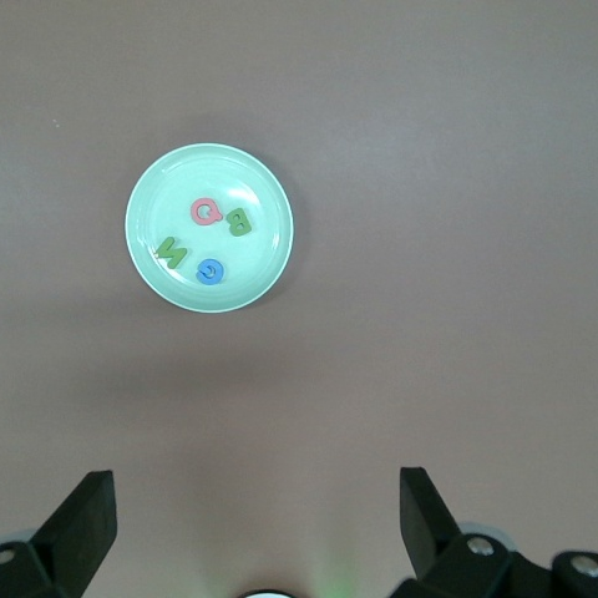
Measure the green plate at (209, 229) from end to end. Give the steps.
True span ≈ 19.7 cm
Opposite edges: (209, 143), (209, 312)
Span in pixels = 312 − 143 = 169 px
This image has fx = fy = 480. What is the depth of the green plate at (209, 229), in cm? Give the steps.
Depth = focal length × true span / span in pixels = 480 × 19.7 / 169 = 56.0 cm
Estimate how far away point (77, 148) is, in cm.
57.8
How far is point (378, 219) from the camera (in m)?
0.59
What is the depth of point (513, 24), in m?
0.55
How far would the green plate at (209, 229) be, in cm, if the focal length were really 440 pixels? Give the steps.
Depth = focal length × true span / span in pixels = 440 × 19.7 / 169 = 51.3 cm
